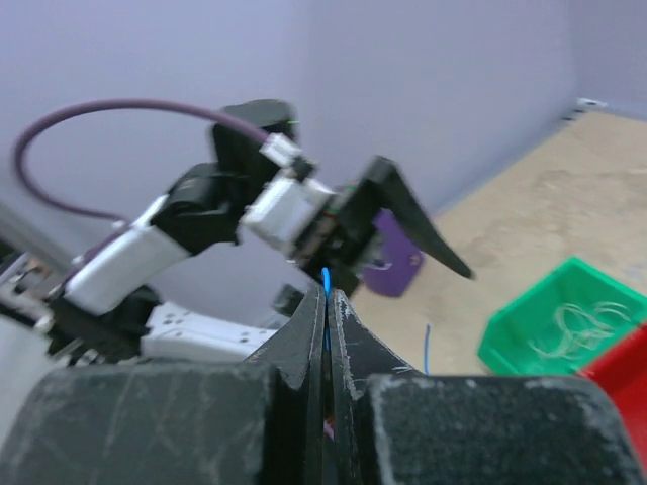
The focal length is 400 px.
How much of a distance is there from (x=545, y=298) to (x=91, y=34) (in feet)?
2.40

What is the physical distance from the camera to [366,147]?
0.78 metres

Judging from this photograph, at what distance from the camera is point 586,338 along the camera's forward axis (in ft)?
1.69

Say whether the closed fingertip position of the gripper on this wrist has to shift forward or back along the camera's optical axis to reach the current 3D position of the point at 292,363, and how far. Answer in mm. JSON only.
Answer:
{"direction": "back", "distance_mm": 71}

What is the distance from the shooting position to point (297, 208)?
0.832 feet

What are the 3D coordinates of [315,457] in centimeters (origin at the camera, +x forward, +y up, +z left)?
(6.5, -3.4, 0.3)

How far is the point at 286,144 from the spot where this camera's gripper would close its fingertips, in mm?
188

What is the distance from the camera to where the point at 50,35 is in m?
0.55

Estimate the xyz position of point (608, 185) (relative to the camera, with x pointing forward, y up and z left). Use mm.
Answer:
(672, 108, -472)

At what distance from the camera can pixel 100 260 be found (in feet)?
1.44

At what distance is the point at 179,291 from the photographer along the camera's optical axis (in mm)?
796

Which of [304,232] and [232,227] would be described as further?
[232,227]

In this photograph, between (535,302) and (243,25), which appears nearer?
(535,302)

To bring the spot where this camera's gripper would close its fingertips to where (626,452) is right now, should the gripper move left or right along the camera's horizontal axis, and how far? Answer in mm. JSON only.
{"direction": "right", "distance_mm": 24}

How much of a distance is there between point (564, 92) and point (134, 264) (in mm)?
919

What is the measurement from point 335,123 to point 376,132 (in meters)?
0.09

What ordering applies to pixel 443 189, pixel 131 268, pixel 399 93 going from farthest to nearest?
1. pixel 443 189
2. pixel 399 93
3. pixel 131 268

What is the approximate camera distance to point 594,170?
0.71 metres

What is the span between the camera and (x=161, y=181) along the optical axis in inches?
27.03

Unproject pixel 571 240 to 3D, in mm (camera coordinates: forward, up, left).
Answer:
(634, 12, -386)

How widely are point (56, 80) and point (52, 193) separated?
0.18 meters

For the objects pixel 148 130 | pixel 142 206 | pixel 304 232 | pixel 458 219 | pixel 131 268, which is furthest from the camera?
pixel 458 219

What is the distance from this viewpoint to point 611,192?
658mm

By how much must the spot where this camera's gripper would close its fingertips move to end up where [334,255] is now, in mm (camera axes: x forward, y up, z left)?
(183, 12, -4)

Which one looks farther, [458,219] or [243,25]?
[458,219]

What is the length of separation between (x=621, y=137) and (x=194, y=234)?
77.9 cm

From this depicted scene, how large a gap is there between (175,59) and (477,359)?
2.109 feet
